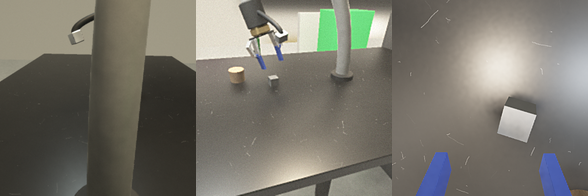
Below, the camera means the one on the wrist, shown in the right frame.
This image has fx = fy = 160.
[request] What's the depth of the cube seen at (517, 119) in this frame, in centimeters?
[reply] 14.9 cm
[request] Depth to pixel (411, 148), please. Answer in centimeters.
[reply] 23.7 cm
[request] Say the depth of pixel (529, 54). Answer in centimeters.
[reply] 15.8 cm
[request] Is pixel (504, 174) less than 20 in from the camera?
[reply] yes
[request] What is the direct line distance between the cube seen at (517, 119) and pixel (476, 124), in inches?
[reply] 2.6 in
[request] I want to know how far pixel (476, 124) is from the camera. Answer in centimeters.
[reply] 19.8 cm
